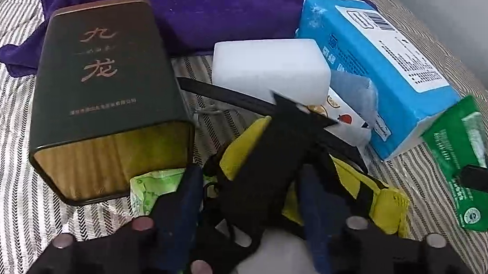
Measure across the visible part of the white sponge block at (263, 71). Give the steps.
Actual size: about 8.1 cm
Endpoints: (212, 71), (330, 71)
Apparent size = 330 - 212 = 118 px
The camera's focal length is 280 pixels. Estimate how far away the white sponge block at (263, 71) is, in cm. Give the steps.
Depth = focal length * actual size / apparent size = 280 * 8.1 / 118 = 19.2 cm
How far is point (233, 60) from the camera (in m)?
0.180
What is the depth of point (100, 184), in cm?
12.5
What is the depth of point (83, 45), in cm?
13.0
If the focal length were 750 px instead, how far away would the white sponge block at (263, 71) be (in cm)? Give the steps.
Depth = focal length * actual size / apparent size = 750 * 8.1 / 118 = 51.5 cm
